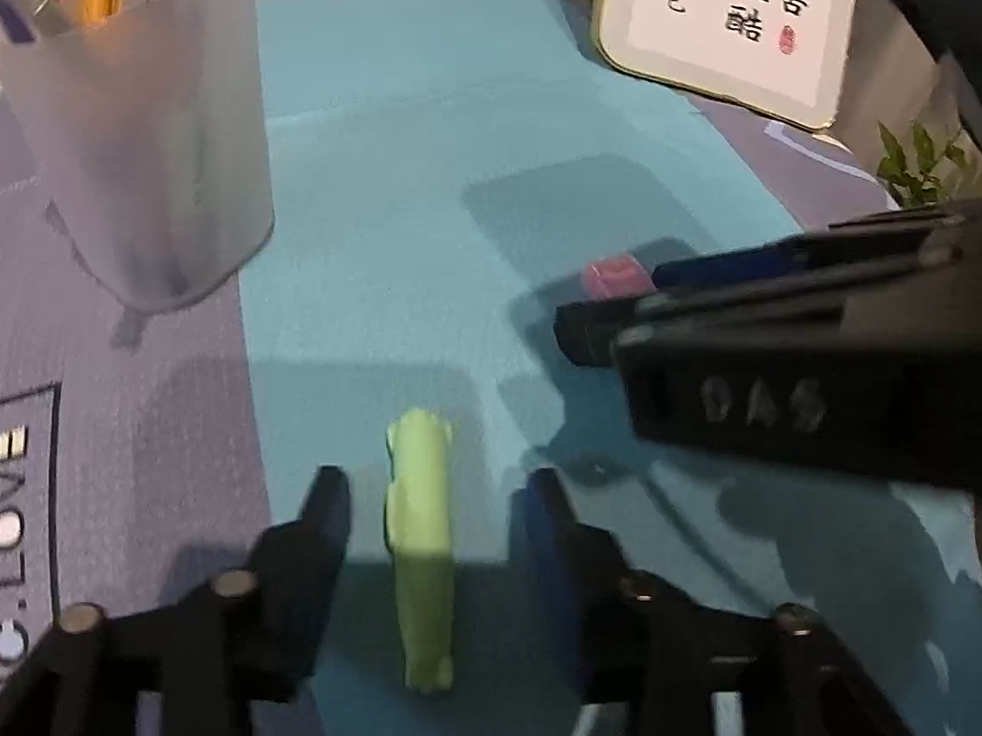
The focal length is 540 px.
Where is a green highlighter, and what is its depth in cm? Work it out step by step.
Pixel: (420, 438)
Edge pixels: (390, 551), (452, 550)
Size in pixels = √((452 - 390)² + (551 - 550)²) = 62 px
Real size ≈ 1.4 cm
Distance from the camera = focal length × real size / size in pixels = 540 × 1.4 / 62 = 12.2 cm
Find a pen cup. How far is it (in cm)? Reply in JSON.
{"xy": [138, 111], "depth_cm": 10.2}
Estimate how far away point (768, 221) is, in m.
0.22
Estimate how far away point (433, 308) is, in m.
0.17
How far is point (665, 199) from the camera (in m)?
0.21
